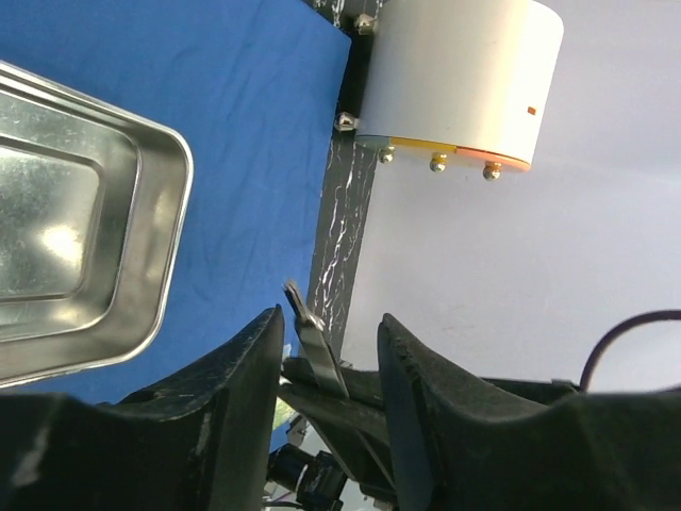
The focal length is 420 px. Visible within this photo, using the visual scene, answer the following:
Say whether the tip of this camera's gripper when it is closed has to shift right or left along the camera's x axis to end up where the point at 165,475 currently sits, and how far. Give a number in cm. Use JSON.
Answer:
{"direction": "left", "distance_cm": 1.9}

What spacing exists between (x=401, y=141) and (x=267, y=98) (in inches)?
6.76

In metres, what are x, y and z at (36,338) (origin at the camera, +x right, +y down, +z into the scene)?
(-0.192, 0.052, 0.268)

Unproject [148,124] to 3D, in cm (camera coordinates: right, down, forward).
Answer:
(-11.2, -8.2, 25.2)

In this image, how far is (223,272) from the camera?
42.7 cm

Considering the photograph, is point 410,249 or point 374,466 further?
point 410,249

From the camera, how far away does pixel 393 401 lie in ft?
0.293

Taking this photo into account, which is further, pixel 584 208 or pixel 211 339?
pixel 584 208

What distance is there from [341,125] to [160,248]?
33.9cm

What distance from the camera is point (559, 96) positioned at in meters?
0.665

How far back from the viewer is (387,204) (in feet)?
2.684

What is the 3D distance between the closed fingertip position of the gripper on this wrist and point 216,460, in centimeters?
8.9

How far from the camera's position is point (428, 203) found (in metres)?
0.786

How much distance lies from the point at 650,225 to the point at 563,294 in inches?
6.65

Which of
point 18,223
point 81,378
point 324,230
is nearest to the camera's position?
point 18,223

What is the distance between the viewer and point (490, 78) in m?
0.455

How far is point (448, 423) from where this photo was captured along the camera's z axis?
0.048 meters

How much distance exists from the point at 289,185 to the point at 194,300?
0.600 feet

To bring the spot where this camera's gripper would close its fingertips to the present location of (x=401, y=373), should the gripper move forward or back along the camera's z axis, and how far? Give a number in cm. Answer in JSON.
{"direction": "back", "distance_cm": 6.3}

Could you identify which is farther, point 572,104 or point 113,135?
point 572,104

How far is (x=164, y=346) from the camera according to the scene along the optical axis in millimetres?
375

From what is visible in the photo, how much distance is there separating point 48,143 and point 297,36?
0.927 ft

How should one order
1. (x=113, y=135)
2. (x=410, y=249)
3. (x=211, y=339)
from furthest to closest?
1. (x=410, y=249)
2. (x=211, y=339)
3. (x=113, y=135)

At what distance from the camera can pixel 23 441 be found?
0.031 metres

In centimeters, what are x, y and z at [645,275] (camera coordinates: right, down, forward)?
(50.7, 2.8, 66.8)

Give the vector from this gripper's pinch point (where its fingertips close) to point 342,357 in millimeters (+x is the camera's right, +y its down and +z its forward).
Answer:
(23, 202, 784)

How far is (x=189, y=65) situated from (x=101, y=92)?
0.080 m
